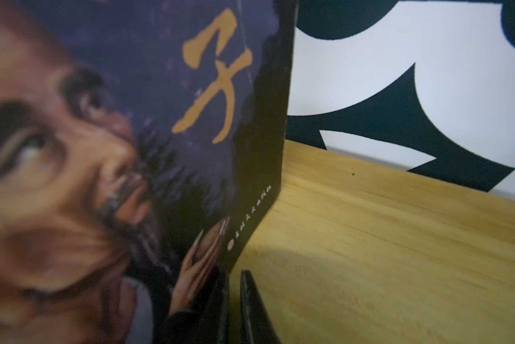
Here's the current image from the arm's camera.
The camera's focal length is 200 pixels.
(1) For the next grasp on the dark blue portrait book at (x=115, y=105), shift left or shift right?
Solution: left
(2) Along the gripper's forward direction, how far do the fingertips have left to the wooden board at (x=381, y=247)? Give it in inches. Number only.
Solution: 0.7
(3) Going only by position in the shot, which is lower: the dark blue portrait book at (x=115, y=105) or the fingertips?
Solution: the fingertips
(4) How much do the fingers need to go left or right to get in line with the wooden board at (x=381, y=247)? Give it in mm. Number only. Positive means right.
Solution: 82
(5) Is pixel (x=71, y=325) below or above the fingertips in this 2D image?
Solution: below
